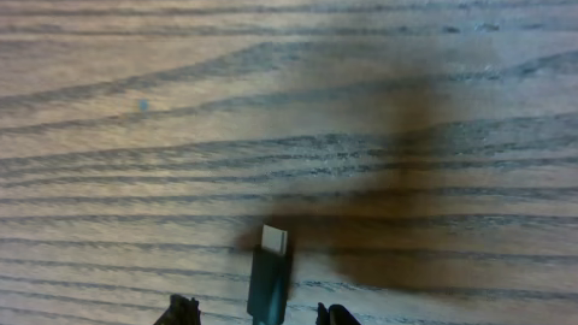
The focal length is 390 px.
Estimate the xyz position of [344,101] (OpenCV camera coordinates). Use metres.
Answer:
(0.014, -0.016, 0.104)

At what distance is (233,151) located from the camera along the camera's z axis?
0.370 feet

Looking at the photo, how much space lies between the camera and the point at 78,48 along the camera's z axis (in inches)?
4.73

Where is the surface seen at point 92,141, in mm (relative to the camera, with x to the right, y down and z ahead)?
(-64, -7, 123)

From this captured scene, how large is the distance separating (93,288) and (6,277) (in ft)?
0.130

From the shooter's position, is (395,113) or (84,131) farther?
(84,131)

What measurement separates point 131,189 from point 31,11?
66 mm

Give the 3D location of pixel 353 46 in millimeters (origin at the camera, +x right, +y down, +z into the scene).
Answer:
(16, -29, 102)

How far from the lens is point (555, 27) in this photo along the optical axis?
0.092 metres

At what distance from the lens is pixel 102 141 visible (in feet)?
0.401

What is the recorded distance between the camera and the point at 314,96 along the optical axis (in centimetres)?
10.5

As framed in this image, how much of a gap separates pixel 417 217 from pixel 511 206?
0.022 metres

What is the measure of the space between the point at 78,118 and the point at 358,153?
0.089 m

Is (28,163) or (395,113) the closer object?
(395,113)

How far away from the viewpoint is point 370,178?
10.5cm

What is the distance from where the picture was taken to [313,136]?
0.107m

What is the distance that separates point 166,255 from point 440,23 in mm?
101

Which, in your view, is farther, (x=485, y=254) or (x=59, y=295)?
(x=59, y=295)

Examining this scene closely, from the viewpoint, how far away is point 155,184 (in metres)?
0.120

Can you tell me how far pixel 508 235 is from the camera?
0.325 ft

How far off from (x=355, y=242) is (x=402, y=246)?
0.012 m
